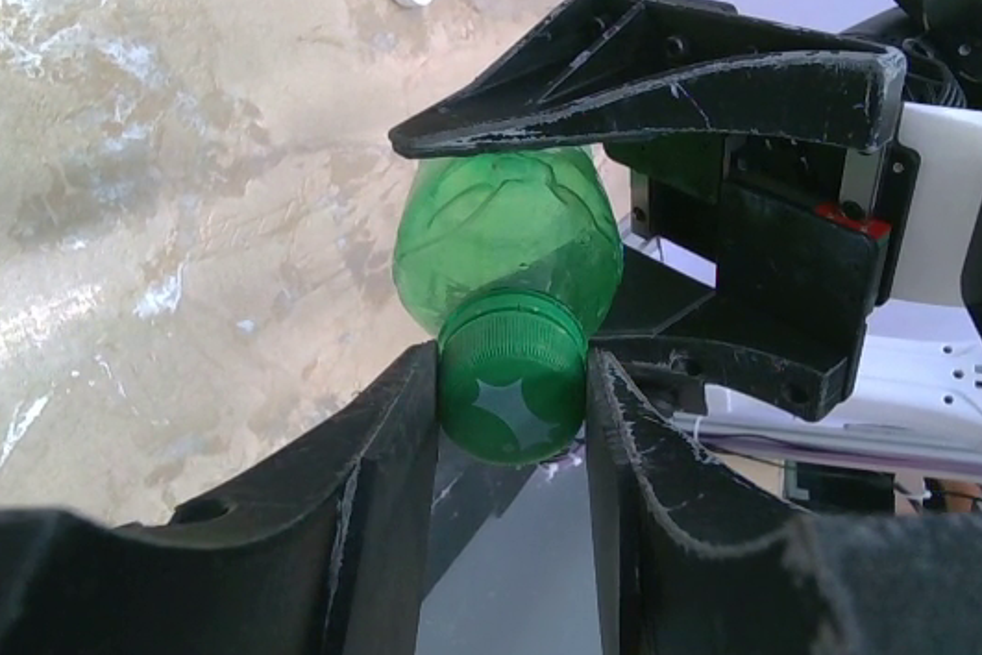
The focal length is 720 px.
please estimate depth for the green cap located at (511, 343)
Answer: Roughly 5.3 inches
